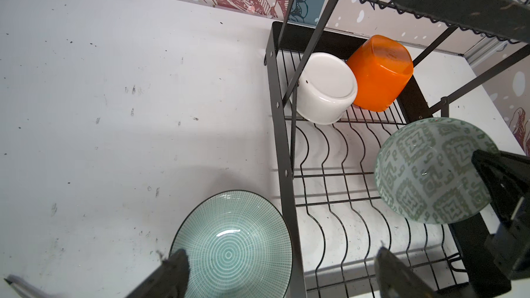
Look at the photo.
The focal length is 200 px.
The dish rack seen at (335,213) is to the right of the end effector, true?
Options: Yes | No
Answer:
Yes
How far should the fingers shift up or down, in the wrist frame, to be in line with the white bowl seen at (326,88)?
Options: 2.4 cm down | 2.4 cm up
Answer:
2.4 cm up
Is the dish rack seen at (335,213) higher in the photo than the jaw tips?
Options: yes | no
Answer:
yes
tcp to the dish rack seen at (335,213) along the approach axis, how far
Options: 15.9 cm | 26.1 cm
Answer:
15.9 cm
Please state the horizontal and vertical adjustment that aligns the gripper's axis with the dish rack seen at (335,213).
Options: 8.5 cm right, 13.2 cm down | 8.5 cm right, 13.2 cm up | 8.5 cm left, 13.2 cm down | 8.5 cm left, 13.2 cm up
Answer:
8.5 cm right, 13.2 cm down
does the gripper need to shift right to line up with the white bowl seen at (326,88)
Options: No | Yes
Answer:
Yes
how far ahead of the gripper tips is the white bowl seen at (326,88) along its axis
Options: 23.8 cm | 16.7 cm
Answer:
23.8 cm
